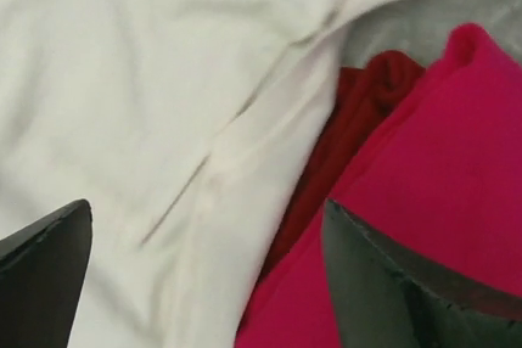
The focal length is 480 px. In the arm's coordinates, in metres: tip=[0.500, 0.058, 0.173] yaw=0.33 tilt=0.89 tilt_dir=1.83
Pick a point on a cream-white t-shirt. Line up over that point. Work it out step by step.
Cream-white t-shirt: at (50, 34)
Where the gripper would land: (193, 187)
Error right in the picture ≈ -0.085 m
Error up in the picture ≈ 0.089 m
Picture right, in the arm's axes = (cos(yaw), sin(yaw)) = (cos(0.33), sin(0.33)) = (0.946, 0.324)
Picture up, in the arm's axes = (-sin(yaw), cos(yaw)) = (-0.324, 0.946)
Move = error right × picture right + error up × picture up = -0.085 × (0.946, 0.324) + 0.089 × (-0.324, 0.946) = (-0.109, 0.057) m
New position = tip + move = (0.500, 0.058) + (-0.109, 0.057) = (0.391, 0.115) m
Distance to move = √((-0.109)² + 0.057²) = 0.123 m
Already lined up (within 0.02 m)? 0.123 ≥ 0.02, so no
